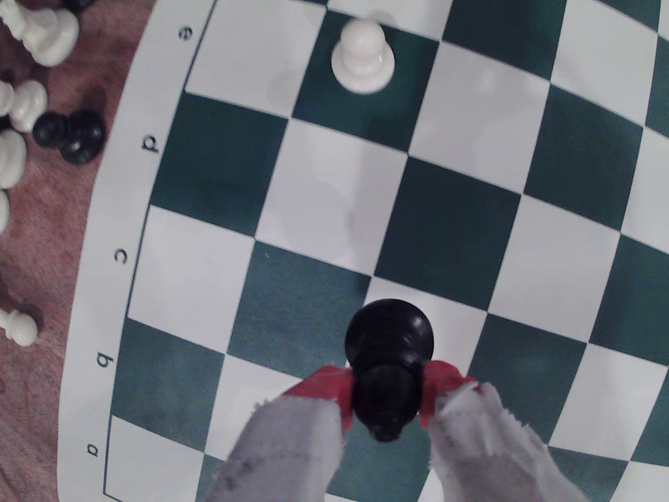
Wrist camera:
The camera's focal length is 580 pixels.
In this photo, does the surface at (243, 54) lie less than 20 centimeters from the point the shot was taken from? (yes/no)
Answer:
Yes.
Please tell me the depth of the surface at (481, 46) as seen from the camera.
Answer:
16.4 centimeters.
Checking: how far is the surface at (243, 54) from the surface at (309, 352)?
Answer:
9.6 centimeters.
